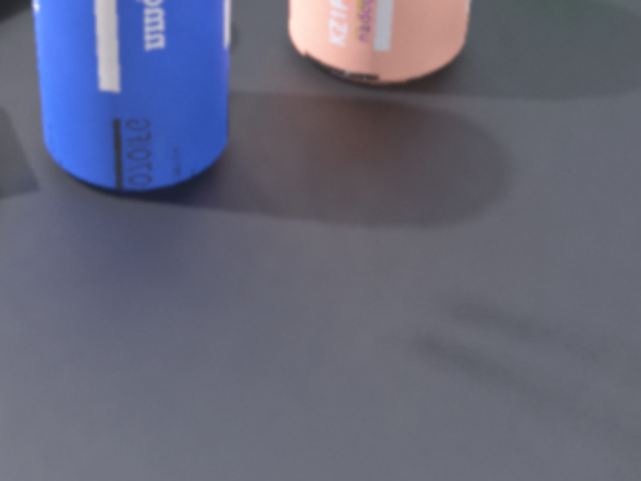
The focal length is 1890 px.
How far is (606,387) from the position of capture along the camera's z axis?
0.713 meters

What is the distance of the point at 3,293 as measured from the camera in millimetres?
739

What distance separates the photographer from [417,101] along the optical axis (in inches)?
33.04

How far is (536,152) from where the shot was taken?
816 mm

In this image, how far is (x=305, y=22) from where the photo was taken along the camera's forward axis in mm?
841
